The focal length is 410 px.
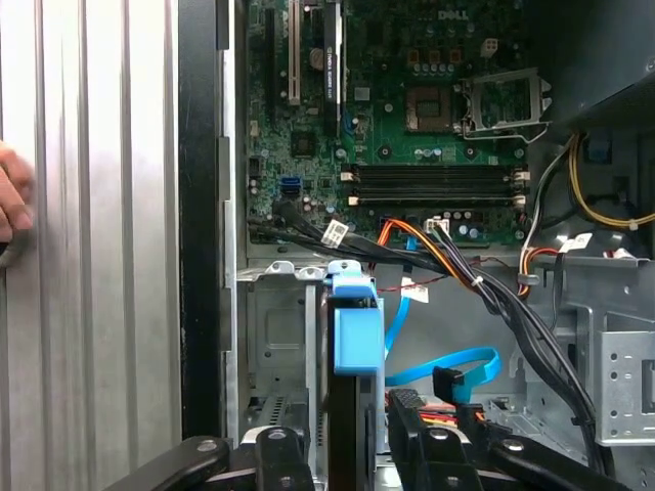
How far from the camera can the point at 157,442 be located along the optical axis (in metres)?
0.375

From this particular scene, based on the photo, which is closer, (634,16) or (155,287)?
(634,16)

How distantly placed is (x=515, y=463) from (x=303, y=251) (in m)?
0.275

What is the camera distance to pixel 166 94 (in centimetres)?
37.4

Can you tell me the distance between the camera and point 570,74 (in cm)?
30.1

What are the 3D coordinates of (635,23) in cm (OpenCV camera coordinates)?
(18.5, -13.6, 24.0)

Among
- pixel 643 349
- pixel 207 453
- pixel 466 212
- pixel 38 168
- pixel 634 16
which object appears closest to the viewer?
pixel 207 453

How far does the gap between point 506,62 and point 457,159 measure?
92mm

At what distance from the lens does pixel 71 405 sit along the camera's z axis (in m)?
0.374

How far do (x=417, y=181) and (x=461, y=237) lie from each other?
0.207 feet

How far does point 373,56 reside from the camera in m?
0.355

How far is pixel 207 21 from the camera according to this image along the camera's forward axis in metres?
0.197

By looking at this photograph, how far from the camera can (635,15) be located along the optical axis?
0.240 metres

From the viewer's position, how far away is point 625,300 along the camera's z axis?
0.783 feet

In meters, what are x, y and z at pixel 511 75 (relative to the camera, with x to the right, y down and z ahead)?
(0.156, -0.147, 0.338)

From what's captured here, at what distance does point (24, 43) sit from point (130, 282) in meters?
0.244

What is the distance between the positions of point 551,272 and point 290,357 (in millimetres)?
230

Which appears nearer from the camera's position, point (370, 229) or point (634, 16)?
point (634, 16)

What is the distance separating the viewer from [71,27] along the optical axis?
374mm

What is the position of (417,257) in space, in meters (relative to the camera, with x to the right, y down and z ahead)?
(0.069, 0.005, 0.306)

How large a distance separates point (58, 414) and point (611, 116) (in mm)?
530

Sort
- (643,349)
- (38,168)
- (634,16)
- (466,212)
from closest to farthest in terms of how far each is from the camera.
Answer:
(643,349) < (634,16) < (466,212) < (38,168)

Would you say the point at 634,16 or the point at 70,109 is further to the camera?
the point at 70,109
